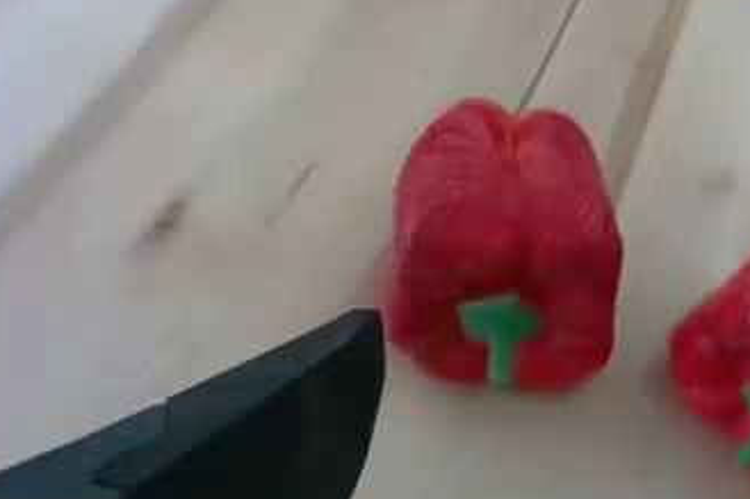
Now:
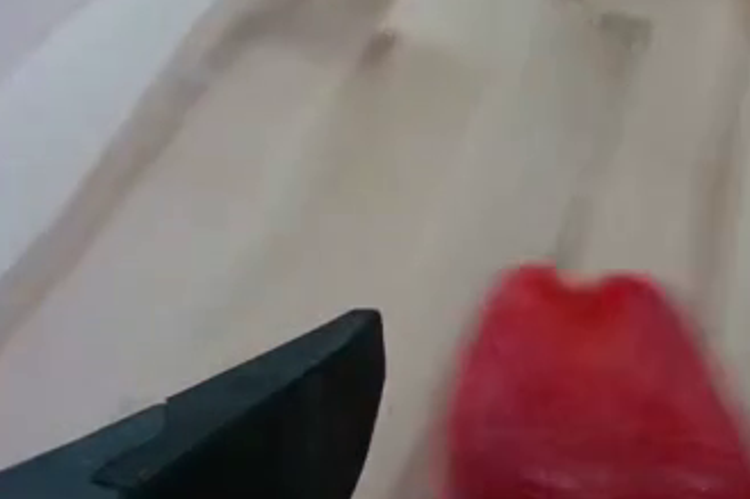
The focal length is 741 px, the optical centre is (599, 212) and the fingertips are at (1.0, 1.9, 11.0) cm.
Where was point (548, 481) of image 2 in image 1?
[465, 224]
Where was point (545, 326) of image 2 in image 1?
[481, 135]
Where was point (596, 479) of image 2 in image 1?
[500, 225]
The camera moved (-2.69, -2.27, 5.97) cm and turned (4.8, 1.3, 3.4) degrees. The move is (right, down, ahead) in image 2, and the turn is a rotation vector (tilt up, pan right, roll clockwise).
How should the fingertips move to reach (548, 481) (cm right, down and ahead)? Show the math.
Match in image 1: (465, 224)
Lens distortion: small
Corrected for the turn = (465, 224) rotated by (-4.8, -1.3, -3.4) degrees = (450, 295)
Disparity in y = 295 - 481 = -186 px
Pixels from centre = 295 - 212 = 83 px
Depth = (focal length × move down - pixels from centre × move ahead) / disparity = (741 × (-2.27) - 83 × 5.97) / (-186) = (-1682.07 - 495.51) / (-186) = -2177.58 / (-186) = 11.7 cm
Right of the camera = (x - centre x) × depth / focal length = (548 - 599) × 11.7 / 741 = -0.8 cm
Down from the camera = (y - centre y) × depth / focal length = (481 - 212) × 11.7 / 741 = 4.2 cm
Offset = (right, down, depth) - fingertips = (-0.8, 4.2, 11.7) - (1.0, 1.9, 11.0) = (-1.8, 2.3, 0.7) cm
Between the fingers? no
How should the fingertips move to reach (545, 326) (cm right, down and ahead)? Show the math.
Match in image 1: (481, 135)
Lens distortion: small
Corrected for the turn = (481, 135) rotated by (-4.8, -1.3, -3.4) degrees = (462, 205)
Disparity in y = 205 - 326 = -121 px
Pixels from centre = 205 - 212 = -7 px
Depth = (focal length × move down - pixels from centre × move ahead) / disparity = (741 × (-2.27) - (-7) × 5.97) / (-121) = (-1682.07 - (-41.79)) / (-121) = -1640.28 / (-121) = 13.6 cm
Right of the camera = (x - centre x) × depth / focal length = (545 - 599) × 13.6 / 741 = -1.0 cm
Down from the camera = (y - centre y) × depth / focal length = (326 - 212) × 13.6 / 741 = 2.1 cm
Offset = (right, down, depth) - fingertips = (-1.0, 2.1, 13.6) - (1.0, 1.9, 11.0) = (-2.0, 0.2, 2.6) cm
Between the fingers? no
